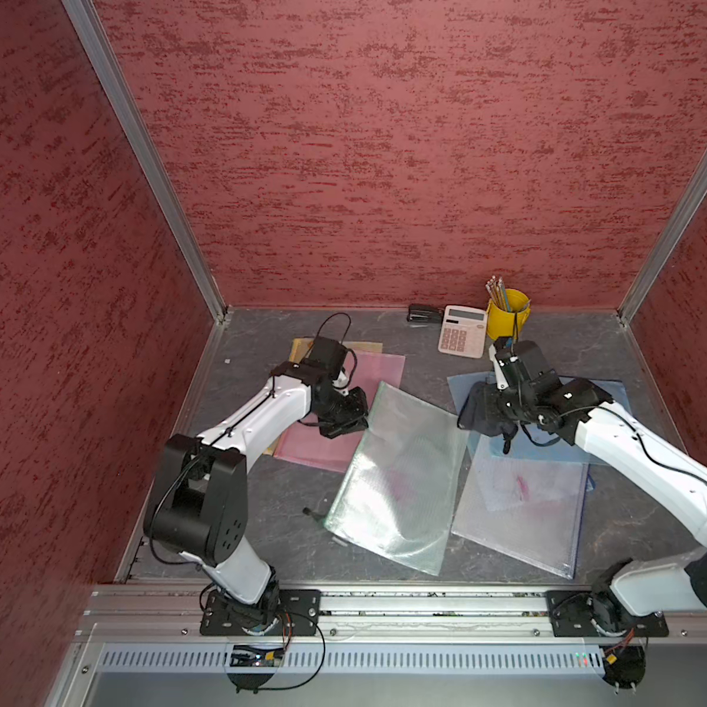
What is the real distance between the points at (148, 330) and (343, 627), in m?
0.72
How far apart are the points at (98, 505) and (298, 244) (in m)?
0.70
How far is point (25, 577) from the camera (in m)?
0.63
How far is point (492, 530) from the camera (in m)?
0.85
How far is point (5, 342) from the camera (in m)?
0.60
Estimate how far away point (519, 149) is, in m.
0.90
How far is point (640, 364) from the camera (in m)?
1.17
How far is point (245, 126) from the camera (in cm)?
86.9
